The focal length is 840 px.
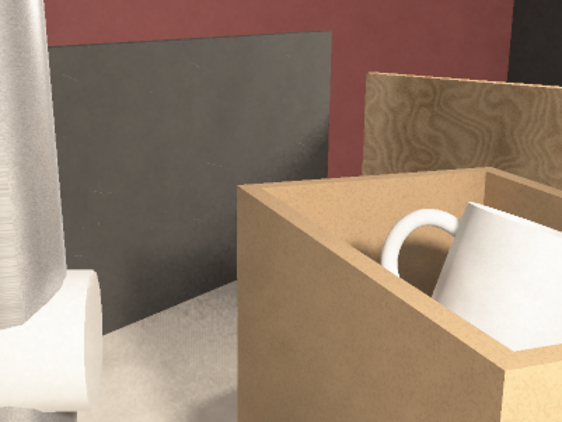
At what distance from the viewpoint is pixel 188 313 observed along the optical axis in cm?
92.7

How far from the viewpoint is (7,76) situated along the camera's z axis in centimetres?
38.1

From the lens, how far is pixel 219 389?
752 millimetres

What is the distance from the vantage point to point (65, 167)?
79.0 cm

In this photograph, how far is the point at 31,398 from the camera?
43.1 cm

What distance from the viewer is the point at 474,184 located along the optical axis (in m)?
0.615

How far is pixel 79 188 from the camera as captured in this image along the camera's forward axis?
0.807 meters
